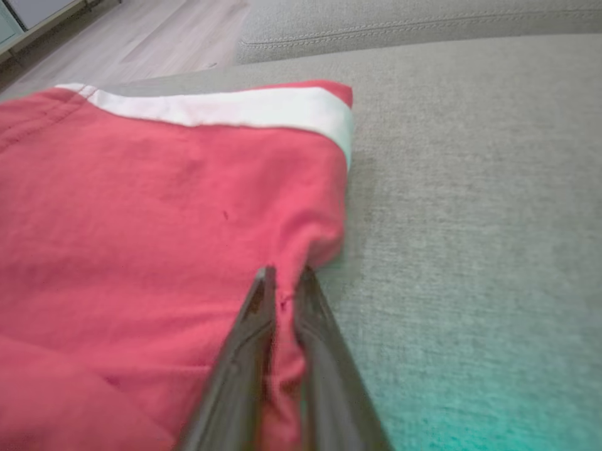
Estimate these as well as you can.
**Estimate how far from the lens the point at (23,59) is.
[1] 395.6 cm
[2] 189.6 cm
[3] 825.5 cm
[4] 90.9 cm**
[2]

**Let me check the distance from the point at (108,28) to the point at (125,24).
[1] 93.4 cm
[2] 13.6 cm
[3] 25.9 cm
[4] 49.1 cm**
[2]

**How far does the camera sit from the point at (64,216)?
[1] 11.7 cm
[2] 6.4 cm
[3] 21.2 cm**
[1]

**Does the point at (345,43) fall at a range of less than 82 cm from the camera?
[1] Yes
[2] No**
[1]

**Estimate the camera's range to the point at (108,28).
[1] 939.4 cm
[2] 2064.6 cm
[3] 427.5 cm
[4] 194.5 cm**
[4]

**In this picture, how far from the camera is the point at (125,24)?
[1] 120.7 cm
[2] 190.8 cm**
[2]

